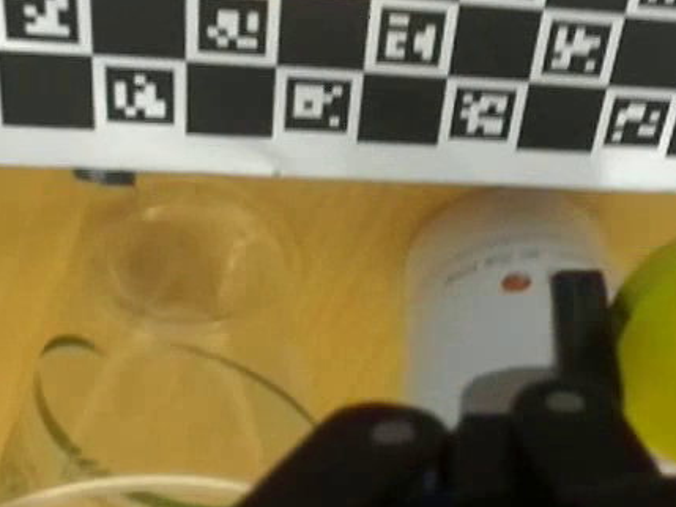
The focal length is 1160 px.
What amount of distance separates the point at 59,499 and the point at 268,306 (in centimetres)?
8.3

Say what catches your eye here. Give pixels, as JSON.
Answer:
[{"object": "transparent cup", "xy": [145, 436]}]

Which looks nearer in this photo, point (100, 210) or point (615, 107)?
point (615, 107)

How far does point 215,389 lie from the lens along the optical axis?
0.264 metres

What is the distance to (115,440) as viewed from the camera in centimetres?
25.0

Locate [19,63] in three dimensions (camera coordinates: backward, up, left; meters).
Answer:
(-0.265, 0.042, 0.068)

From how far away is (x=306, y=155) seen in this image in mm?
282

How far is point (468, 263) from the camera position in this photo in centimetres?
30.5

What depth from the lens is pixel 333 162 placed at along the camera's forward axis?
28.4cm

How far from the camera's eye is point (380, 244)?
1.089 feet

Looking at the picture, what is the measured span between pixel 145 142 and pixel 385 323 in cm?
10.6

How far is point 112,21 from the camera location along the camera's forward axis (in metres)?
0.259

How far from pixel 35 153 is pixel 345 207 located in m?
0.083

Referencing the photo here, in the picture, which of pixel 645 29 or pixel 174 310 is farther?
pixel 174 310

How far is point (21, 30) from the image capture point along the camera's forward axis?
26.0 cm

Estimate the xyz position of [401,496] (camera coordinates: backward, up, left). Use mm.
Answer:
(-112, -23, -6)

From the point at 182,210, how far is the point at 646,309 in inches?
7.30

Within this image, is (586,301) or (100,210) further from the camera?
(100,210)
